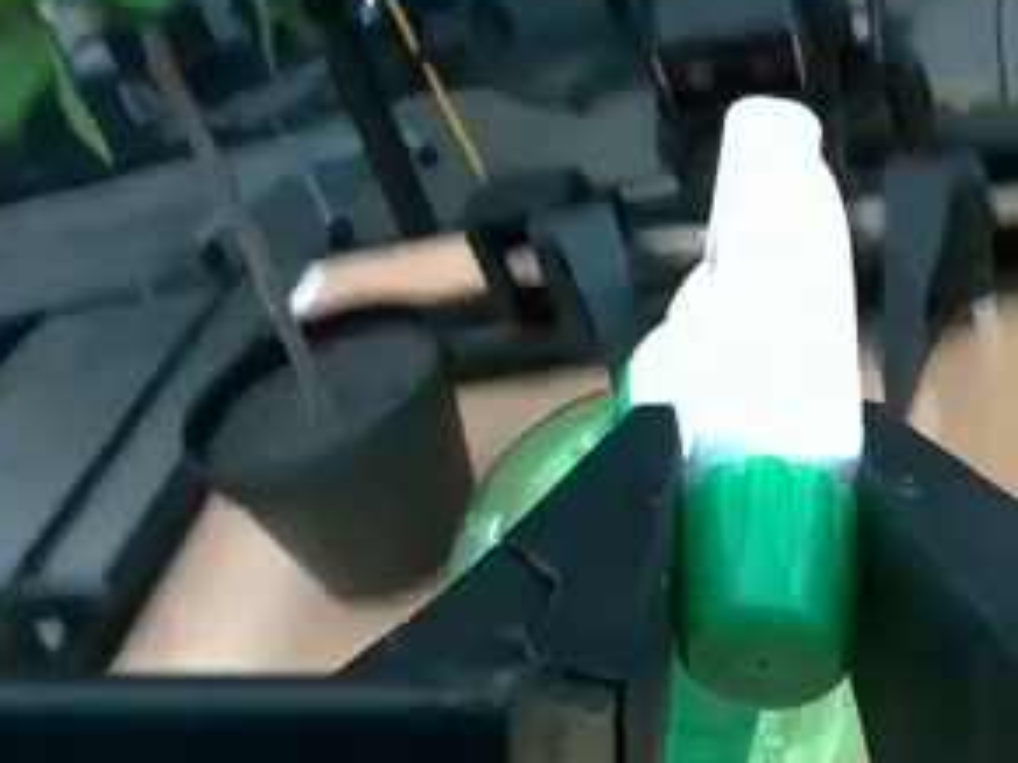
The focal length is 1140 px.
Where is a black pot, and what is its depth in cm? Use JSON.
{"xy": [348, 477], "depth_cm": 45.4}
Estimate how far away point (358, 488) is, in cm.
45.8
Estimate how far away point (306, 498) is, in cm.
45.3
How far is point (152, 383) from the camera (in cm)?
250.1
